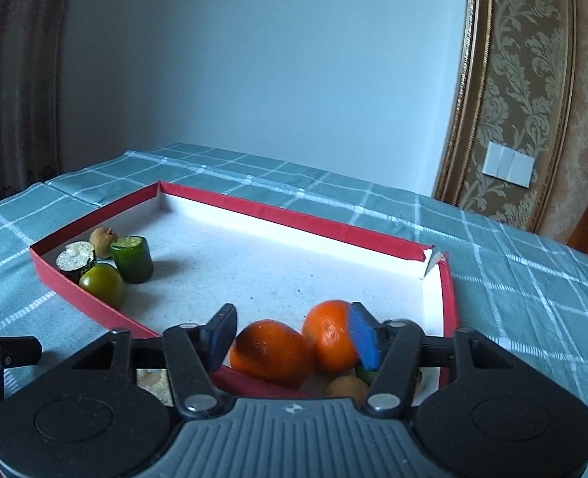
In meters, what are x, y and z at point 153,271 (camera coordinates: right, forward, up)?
(-0.120, 0.247, -0.028)

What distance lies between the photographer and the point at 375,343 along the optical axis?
0.308 feet

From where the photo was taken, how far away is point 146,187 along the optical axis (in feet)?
1.073

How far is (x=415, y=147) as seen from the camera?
786 mm

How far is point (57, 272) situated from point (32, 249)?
0.178 feet

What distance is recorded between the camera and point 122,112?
2.640 ft

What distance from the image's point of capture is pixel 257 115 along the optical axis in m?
0.791

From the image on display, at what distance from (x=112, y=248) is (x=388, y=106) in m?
0.752

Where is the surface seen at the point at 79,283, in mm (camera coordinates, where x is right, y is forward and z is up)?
(-148, 178, -31)

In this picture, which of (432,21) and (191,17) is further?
(191,17)

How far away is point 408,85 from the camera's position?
71.6cm

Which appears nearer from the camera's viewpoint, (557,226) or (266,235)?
(266,235)

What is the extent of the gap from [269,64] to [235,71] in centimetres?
9.6

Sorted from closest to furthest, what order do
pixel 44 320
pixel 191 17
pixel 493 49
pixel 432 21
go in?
1. pixel 44 320
2. pixel 493 49
3. pixel 432 21
4. pixel 191 17

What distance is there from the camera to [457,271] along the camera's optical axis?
327 millimetres

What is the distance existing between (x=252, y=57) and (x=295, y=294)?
716mm

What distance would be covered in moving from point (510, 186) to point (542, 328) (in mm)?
644

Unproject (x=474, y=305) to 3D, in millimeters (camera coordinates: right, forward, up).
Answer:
(180, 270, -66)

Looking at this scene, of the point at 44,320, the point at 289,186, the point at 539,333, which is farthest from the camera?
the point at 289,186

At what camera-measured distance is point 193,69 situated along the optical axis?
0.746 meters

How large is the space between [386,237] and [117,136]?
903mm

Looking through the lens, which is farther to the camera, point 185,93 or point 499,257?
point 185,93

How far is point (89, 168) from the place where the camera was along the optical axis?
1.565ft
